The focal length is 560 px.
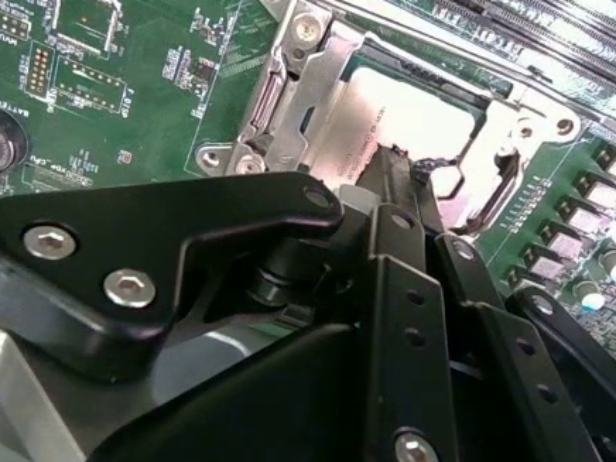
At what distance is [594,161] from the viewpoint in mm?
168

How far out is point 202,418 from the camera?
0.215 ft

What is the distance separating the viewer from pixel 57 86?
0.171 metres

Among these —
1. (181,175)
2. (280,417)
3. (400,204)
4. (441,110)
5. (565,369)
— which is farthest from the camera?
(181,175)

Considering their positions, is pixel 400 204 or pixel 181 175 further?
pixel 181 175

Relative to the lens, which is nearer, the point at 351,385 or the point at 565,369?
the point at 351,385

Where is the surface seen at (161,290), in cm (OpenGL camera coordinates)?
(-1.9, -0.8, -7.5)

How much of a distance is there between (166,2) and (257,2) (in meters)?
0.025

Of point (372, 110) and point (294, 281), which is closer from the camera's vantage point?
point (294, 281)

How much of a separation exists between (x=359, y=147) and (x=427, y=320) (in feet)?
0.283

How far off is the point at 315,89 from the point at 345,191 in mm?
38

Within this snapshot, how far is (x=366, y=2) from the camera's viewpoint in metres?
0.147

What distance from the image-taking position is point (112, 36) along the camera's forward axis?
161mm

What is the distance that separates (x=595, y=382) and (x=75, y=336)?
0.087 m

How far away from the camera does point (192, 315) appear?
0.098m

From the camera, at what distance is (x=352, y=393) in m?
0.074

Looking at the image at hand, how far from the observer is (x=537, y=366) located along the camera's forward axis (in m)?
0.087

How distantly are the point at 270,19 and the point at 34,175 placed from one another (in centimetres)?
9.5

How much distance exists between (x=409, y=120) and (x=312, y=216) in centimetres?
6.5

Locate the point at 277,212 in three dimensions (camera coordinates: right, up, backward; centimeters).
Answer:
(-0.5, 0.3, -10.2)

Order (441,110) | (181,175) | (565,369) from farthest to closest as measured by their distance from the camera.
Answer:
(181,175) > (441,110) > (565,369)

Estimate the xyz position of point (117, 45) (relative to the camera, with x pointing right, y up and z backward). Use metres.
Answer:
(-0.054, 0.053, -0.163)

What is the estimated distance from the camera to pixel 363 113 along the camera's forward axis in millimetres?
158
